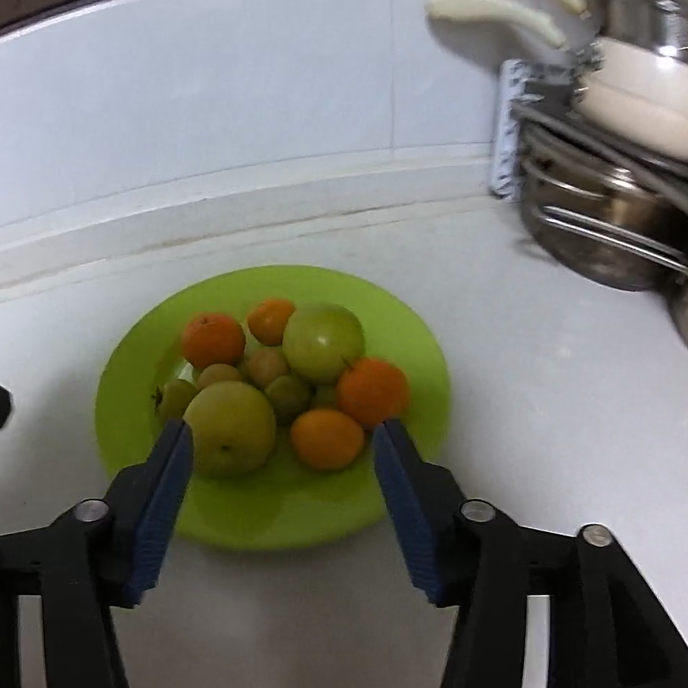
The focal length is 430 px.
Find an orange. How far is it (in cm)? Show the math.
Pixel: (328, 437)
Edge pixels: (301, 414), (351, 464)
Size in pixels = √((351 - 301)² + (464 - 414)²) = 71 px
Physical size ≈ 3.7 cm
Distance from the camera = focal length × physical size / size in pixels = 430 × 3.7 / 71 = 22.4 cm
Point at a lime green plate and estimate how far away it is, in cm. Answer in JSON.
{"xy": [418, 334], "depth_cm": 27.7}
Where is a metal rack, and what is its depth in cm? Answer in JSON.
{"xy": [621, 159], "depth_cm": 25.2}
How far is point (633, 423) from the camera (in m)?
0.217
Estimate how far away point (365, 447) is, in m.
0.224
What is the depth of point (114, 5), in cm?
27.9
